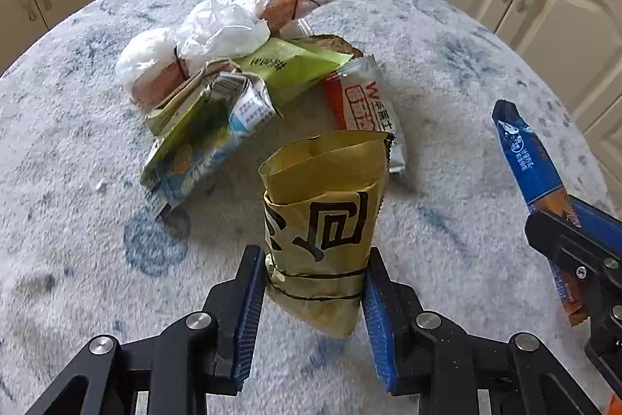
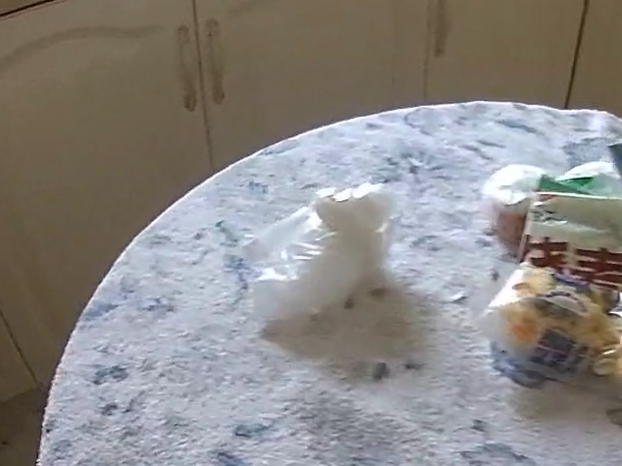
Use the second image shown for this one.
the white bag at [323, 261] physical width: 8.5 cm
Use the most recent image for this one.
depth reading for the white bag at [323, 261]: 32.9 cm
